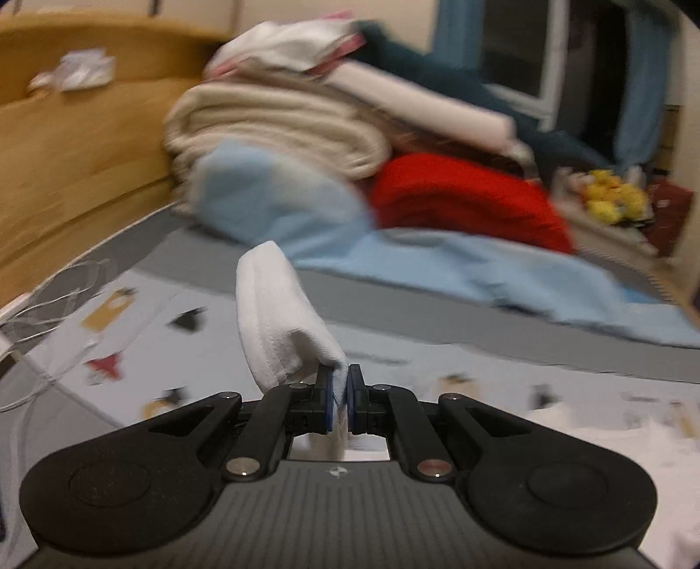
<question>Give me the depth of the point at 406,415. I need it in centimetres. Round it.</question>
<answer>9 cm.</answer>
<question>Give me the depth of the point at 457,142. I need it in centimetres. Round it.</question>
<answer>71 cm.</answer>
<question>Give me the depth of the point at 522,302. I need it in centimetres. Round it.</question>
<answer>65 cm.</answer>
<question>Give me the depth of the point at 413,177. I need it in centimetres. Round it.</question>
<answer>70 cm.</answer>
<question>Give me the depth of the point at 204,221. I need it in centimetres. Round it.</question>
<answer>74 cm.</answer>
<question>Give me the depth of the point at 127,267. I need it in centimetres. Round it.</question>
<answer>62 cm.</answer>
